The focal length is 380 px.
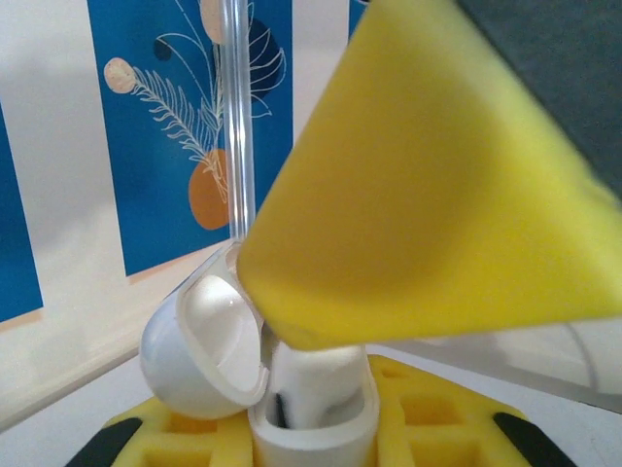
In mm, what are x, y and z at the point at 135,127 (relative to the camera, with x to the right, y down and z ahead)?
(-277, -165, 598)

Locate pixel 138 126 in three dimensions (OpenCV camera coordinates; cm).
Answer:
(-27.4, -16.8, 60.2)

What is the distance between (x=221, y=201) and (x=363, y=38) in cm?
78.0

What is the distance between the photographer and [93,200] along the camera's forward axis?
0.556m

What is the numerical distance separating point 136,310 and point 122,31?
17.28 inches

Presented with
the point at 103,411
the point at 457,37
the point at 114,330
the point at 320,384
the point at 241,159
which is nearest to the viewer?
the point at 457,37

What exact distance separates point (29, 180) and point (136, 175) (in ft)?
0.505

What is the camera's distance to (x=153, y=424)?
6.1 cm

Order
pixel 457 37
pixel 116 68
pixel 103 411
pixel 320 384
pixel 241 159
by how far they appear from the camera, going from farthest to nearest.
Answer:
pixel 241 159, pixel 116 68, pixel 103 411, pixel 320 384, pixel 457 37

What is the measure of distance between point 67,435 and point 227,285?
21.00 inches

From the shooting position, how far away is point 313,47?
2.213 ft

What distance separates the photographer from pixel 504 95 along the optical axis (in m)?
0.032

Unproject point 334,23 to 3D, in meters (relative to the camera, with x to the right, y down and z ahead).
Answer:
(0.040, -0.356, 0.646)

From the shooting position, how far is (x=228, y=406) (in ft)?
0.181

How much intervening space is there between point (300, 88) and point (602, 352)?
646mm

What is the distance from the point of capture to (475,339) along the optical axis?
645 mm

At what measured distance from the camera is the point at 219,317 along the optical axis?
67 mm

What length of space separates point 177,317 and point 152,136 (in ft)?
2.110

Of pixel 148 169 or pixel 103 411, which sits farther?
pixel 148 169

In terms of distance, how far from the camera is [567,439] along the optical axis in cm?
45.9

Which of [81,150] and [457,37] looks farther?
[81,150]

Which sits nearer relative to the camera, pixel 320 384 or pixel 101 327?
pixel 320 384

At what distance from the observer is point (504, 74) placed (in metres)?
0.032
